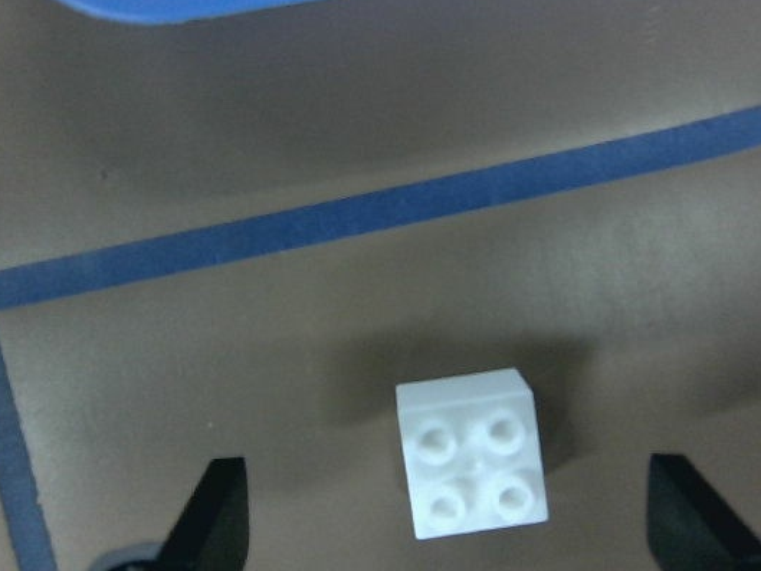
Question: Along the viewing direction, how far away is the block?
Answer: 15.6 cm

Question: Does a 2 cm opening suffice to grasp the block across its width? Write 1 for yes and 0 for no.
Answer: 0

